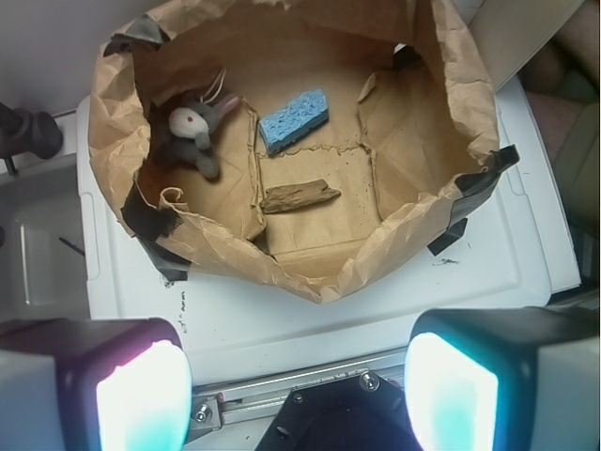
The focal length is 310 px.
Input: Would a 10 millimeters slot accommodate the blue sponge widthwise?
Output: no
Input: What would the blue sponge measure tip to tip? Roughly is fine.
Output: 66 millimeters
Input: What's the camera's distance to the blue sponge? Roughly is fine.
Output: 278 millimeters
